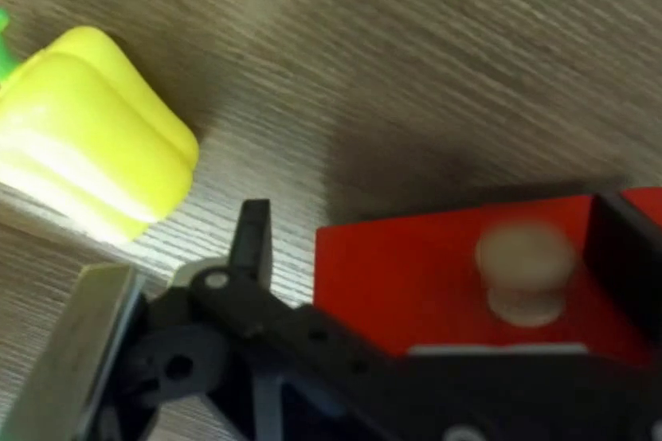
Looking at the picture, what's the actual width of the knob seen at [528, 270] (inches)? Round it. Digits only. 1
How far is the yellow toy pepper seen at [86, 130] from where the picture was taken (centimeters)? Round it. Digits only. 16
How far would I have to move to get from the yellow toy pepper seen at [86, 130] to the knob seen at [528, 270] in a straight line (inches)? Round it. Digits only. 5
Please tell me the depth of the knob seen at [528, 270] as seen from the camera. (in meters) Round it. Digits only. 0.15
